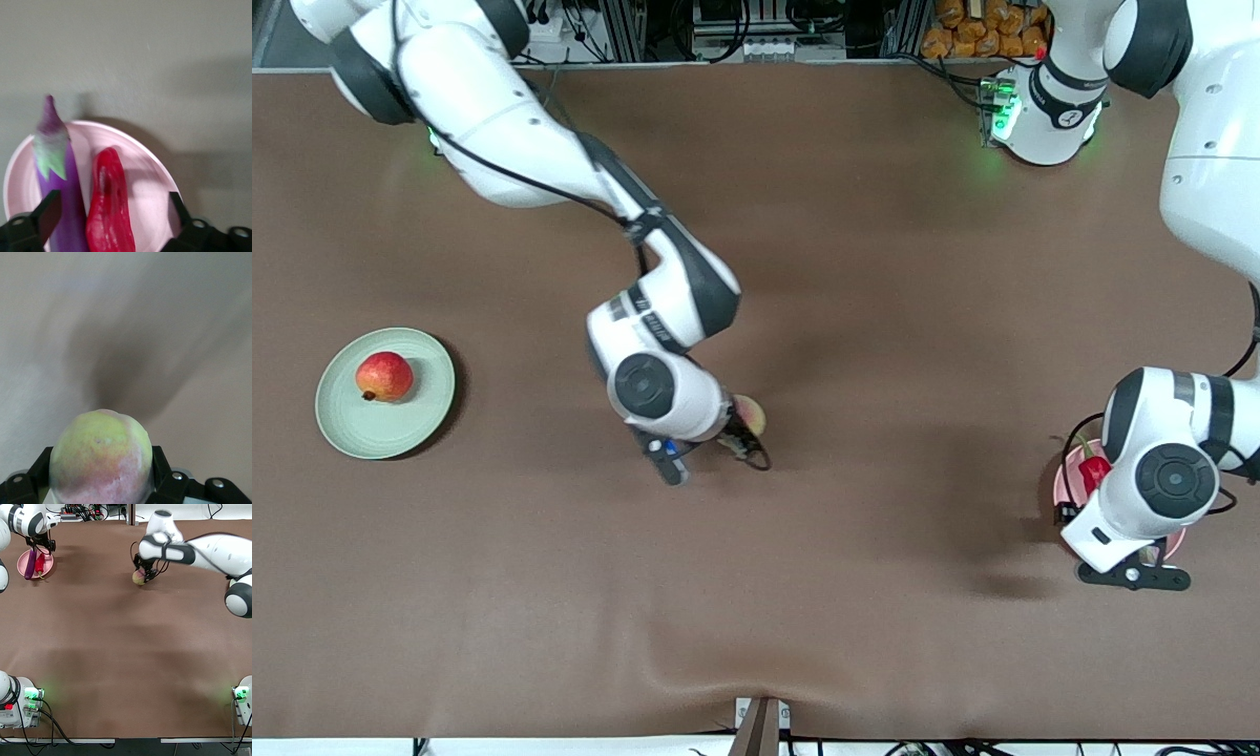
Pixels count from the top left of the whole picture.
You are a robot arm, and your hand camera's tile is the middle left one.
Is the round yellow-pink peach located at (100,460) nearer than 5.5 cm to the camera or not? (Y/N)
N
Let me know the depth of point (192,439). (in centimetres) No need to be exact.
About 22 cm from the camera.
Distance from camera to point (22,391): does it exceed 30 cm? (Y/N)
N
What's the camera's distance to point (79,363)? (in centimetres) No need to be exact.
I'd say 18 cm.
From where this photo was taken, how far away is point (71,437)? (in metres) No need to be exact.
About 0.12 m from the camera.
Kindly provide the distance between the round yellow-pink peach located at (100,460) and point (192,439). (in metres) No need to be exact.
Straight line: 0.14 m.
